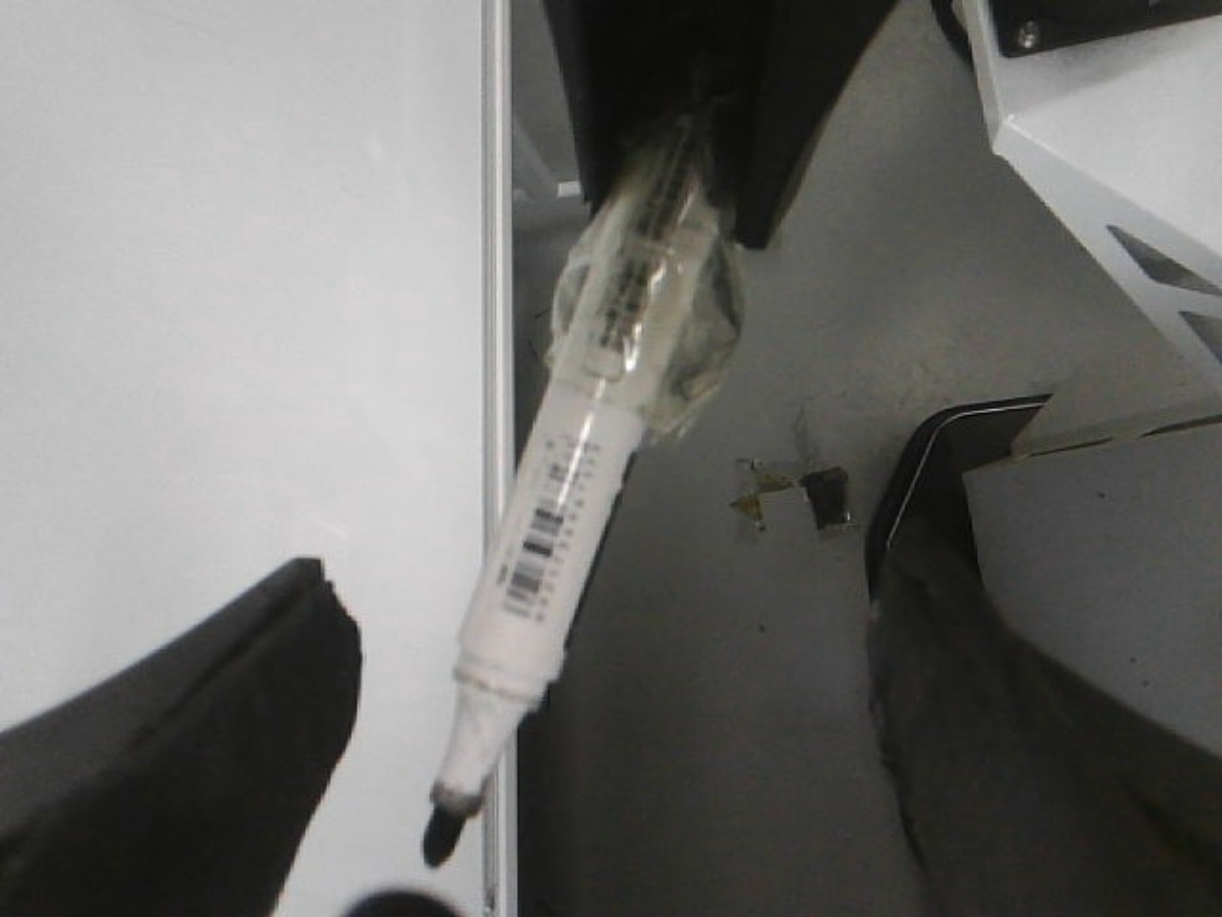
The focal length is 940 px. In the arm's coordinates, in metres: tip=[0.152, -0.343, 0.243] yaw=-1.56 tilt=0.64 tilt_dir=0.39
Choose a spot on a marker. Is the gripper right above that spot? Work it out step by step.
Marker: pixel (564, 518)
Where the gripper would land: (818, 653)
Offset right in the picture ≈ -0.009 m
Offset up in the picture ≈ 0.021 m
Picture right, in the arm's axes = (cos(yaw), sin(yaw)) = (cos(-1.56), sin(-1.56)) = (0.011, -1.000)
Picture up, in the arm's axes = (-sin(yaw), cos(yaw)) = (1.000, 0.011)
Move = offset right × picture right + offset up × picture up = -0.009 × (0.011, -1.000) + 0.021 × (1.000, 0.011) = (0.021, 0.009) m
New position = tip + move = (0.152, -0.343) + (0.021, 0.009) = (0.173, -0.334) m
Distance to move = √(0.021² + 0.009²) = 0.023 m
Lined up (within 0.02 m)? 0.023 ≥ 0.02, so no
